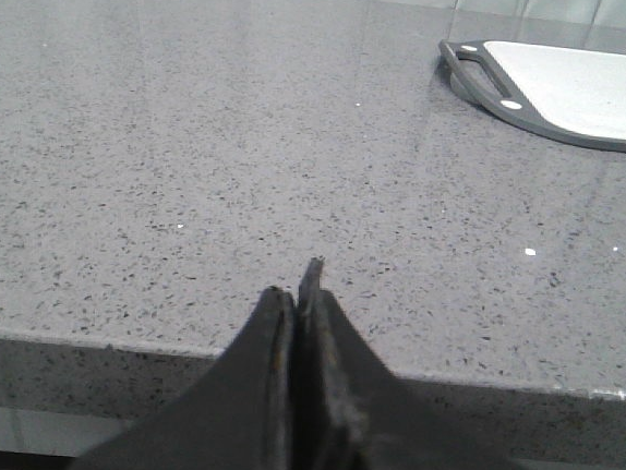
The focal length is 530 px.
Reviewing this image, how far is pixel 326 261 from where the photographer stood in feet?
0.74

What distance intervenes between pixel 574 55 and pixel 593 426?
0.45 meters

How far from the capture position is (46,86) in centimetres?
34.5

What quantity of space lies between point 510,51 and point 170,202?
0.41 metres

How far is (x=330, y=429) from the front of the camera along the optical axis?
0.07 metres

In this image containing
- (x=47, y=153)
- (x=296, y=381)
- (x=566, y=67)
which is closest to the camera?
(x=296, y=381)

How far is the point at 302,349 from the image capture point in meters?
0.11

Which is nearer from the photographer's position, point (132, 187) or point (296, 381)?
point (296, 381)

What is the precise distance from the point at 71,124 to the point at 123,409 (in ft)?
0.61

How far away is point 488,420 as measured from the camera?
18.5cm

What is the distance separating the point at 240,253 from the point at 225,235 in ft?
0.05

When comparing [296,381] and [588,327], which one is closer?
[296,381]

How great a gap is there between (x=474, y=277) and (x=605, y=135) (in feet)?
0.66

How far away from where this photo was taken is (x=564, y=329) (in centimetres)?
20.7

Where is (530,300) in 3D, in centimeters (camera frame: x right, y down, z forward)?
(8.7, 2.6, 21.9)

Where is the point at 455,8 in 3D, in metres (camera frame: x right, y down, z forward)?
(0.189, -0.301, 0.702)

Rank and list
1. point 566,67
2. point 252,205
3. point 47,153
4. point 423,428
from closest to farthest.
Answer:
point 423,428
point 252,205
point 47,153
point 566,67

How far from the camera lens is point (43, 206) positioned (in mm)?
235

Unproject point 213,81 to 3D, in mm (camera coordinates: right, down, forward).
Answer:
(-73, -113, 387)

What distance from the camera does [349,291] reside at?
21.0 cm

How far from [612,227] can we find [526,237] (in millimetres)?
52

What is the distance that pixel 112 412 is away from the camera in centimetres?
18.8

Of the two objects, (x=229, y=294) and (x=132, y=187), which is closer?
(x=229, y=294)
